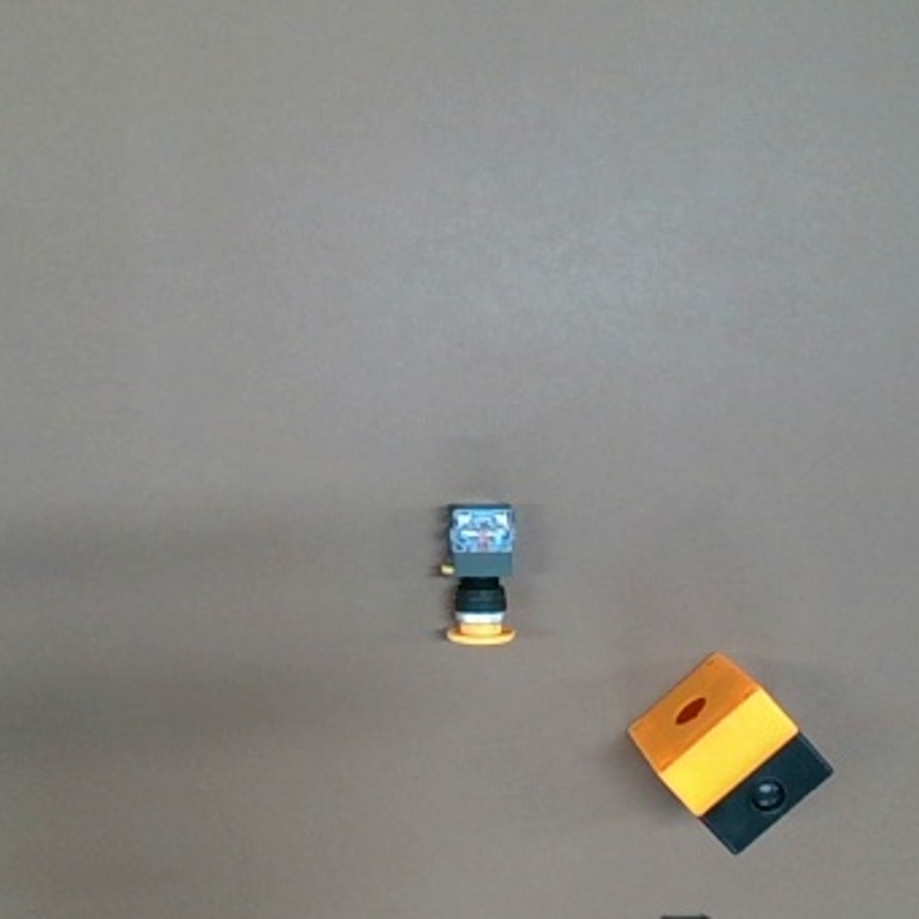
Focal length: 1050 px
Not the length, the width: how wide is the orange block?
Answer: 6.9 centimeters
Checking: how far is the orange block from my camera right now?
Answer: 54.8 centimeters
